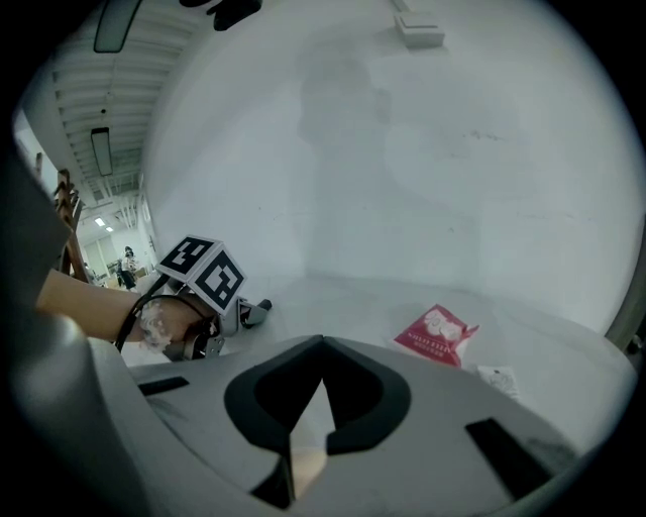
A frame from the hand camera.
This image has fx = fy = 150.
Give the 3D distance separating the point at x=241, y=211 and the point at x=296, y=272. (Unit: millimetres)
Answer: 286 mm.
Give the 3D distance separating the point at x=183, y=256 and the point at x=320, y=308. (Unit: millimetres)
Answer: 244 mm.
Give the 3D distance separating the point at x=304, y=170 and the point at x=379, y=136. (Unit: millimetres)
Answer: 183 mm.
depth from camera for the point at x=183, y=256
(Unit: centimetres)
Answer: 14.9 cm.
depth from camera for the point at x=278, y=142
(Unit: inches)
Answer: 13.1 in.
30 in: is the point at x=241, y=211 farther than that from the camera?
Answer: No.
